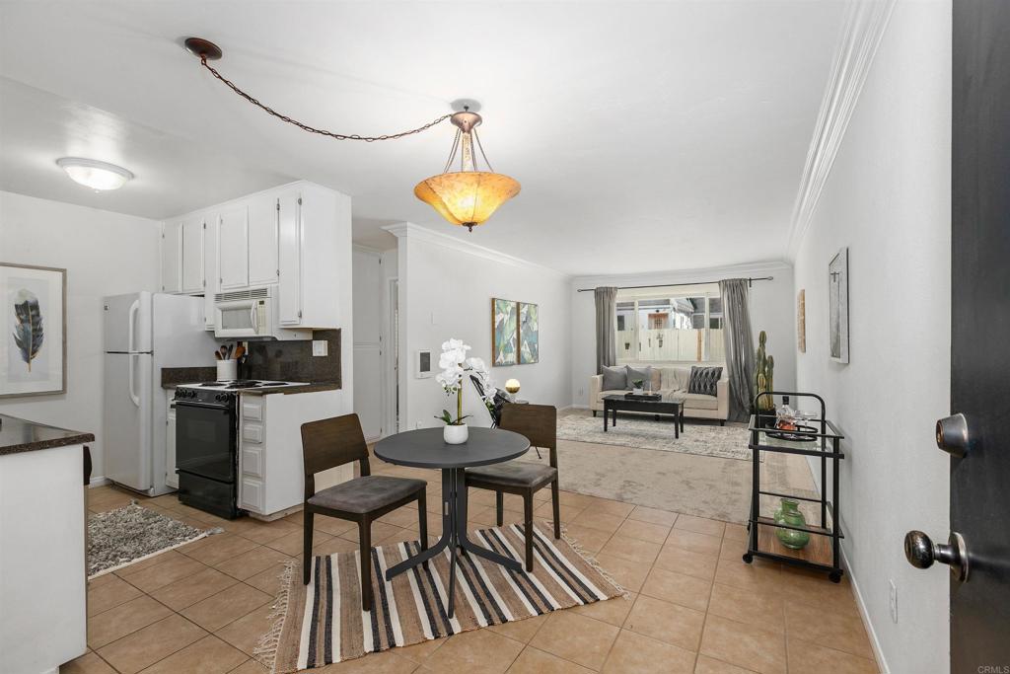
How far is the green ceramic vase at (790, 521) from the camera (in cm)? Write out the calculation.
Edges: (784, 498), (795, 550)
Actual span ≈ 29.2 cm
Span in the image = √((795 - 784)² + (550 - 498)²) = 53 px
Focal length ≈ 470 px
Distance from the camera = focal length × actual span / span in the image = 470 × 29.2 / 53 = 258.9 cm
